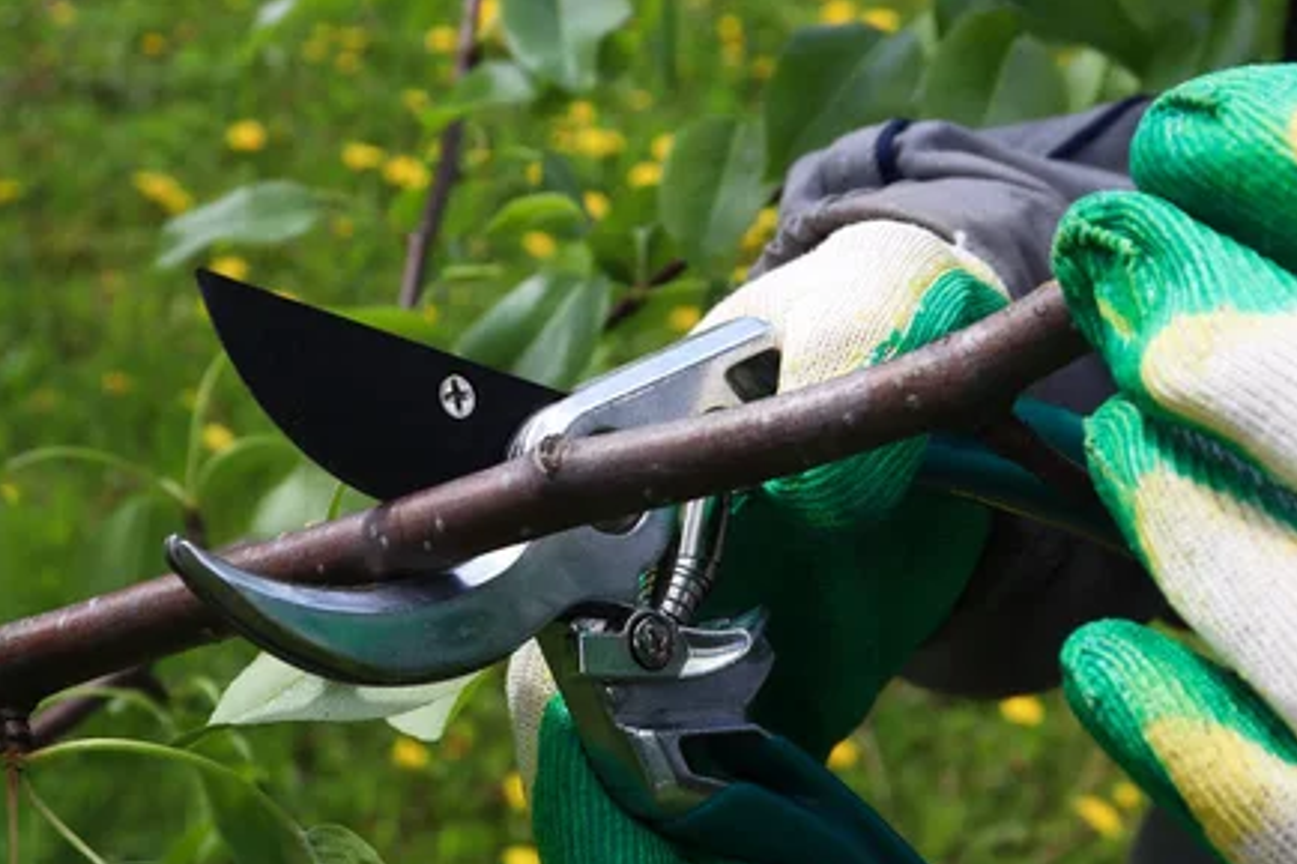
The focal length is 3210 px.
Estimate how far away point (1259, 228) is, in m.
0.439
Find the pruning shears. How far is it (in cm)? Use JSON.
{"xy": [581, 605], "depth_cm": 47.8}
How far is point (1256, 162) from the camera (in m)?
0.436
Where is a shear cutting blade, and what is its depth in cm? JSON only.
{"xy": [366, 393], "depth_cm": 46.3}
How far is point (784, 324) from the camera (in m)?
0.523
